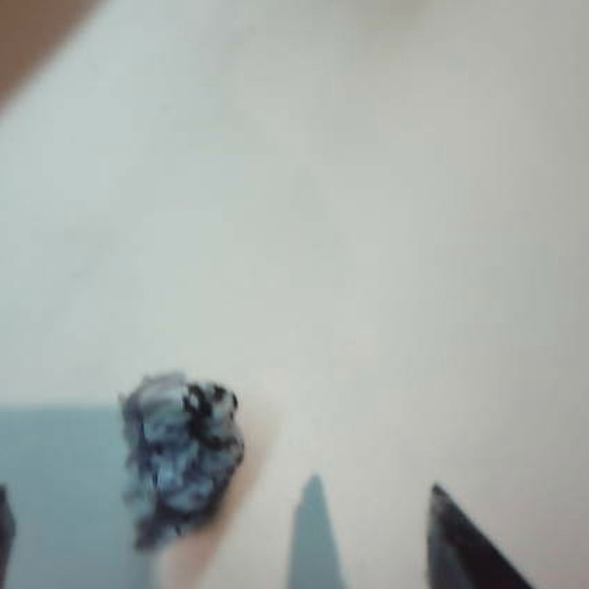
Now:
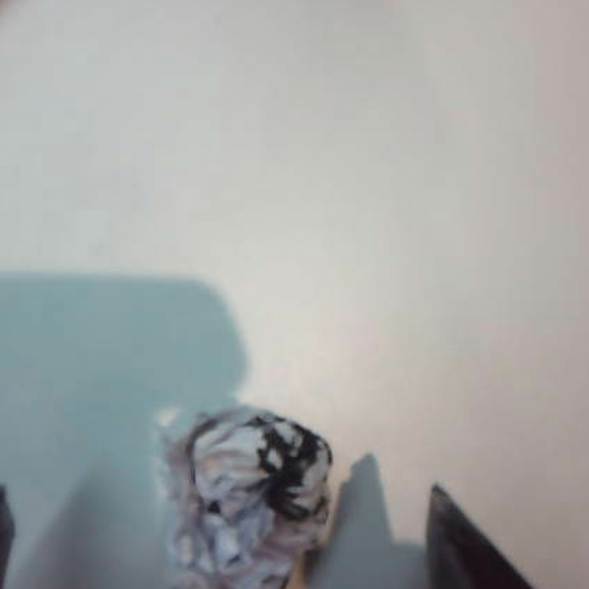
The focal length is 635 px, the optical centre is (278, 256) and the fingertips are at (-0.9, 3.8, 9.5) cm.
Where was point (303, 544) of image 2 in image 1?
[221, 472]
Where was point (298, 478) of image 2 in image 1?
[209, 413]
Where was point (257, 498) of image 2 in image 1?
[186, 437]
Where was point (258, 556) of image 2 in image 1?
[188, 479]
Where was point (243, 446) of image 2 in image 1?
[173, 396]
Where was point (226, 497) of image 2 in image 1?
[165, 437]
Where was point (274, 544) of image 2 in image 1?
[199, 471]
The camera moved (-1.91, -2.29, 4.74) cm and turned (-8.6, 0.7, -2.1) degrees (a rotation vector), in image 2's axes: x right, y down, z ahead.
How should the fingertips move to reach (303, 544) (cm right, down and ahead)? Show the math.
Same point in image 1: (221, 472)
Lens distortion: small
Without the rotation = (221, 472) rotated by (8.6, -0.7, 2.1) degrees = (210, 368)
Disparity in y = 368 - 544 = -176 px
Pixels from centre = 368 - 256 = 112 px
Depth = (focal length · move down - pixels from centre · move ahead) / disparity = (635 · (-2.29) - 112 · 4.74) / (-176) = (-1454.15 - 530.88) / (-176) = -1985.03 / (-176) = 11.3 cm
Right of the camera = (x - centre x) · depth / focal length = (303 - 278) · 11.3 / 635 = 0.4 cm
Down from the camera = (y - centre y) · depth / focal length = (544 - 256) · 11.3 / 635 = 5.1 cm
From the fingertips = (right, down, depth) - fingertips = (0.4, 5.1, 11.3) - (-0.9, 3.8, 9.5) = (1.3, 1.3, 1.8) cm
If I closed now, would that point be between the fingertips? no
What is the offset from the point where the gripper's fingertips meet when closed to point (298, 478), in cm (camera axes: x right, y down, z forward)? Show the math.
Same point in image 1: (209, 413)
Lens distortion: small
Without the rotation = (209, 413) rotated by (8.6, -0.7, 2.1) degrees = (199, 312)
Disparity in y = 312 - 478 = -166 px
Pixels from centre = 312 - 256 = 56 px
Depth = (focal length · move down - pixels from centre · move ahead) / disparity = (635 · (-2.29) - 56 · 4.74) / (-166) = (-1454.15 - 265.44) / (-166) = -1719.59 / (-166) = 10.4 cm
Right of the camera = (x - centre x) · depth / focal length = (298 - 278) · 10.4 / 635 = 0.3 cm
Down from the camera = (y - centre y) · depth / focal length = (478 - 256) · 10.4 / 635 = 3.6 cm
From the fingertips = (right, down, depth) - fingertips = (0.3, 3.6, 10.4) - (-0.9, 3.8, 9.5) = (1.2, -0.2, 0.9) cm
If I closed now, would that point be between the fingertips? maybe
